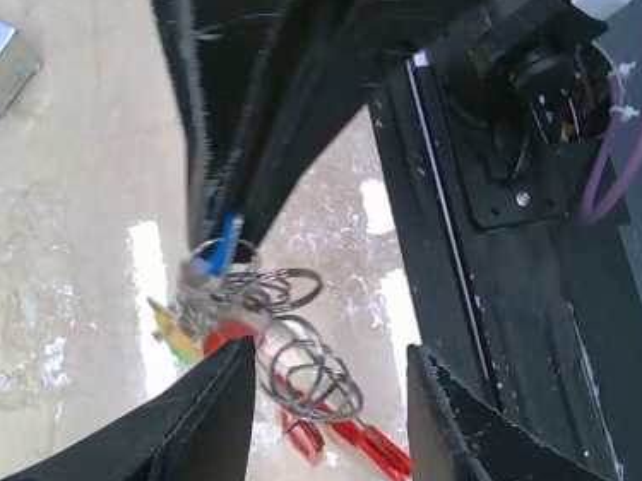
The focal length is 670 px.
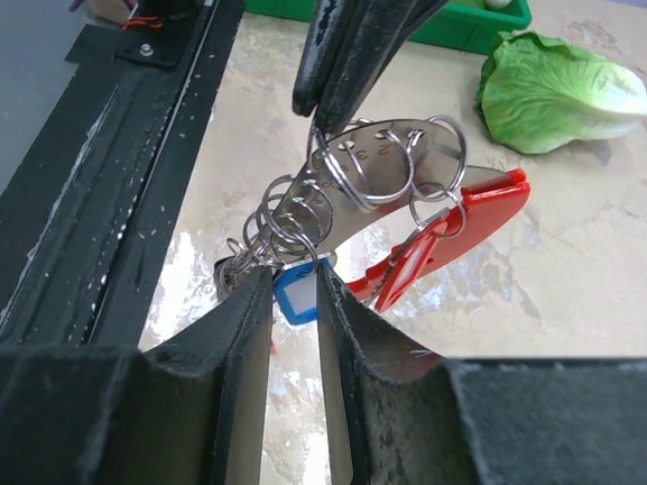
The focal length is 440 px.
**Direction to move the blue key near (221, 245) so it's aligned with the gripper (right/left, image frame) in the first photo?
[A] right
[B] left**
[A] right

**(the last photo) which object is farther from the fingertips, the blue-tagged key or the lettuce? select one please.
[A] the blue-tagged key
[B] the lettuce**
[B] the lettuce

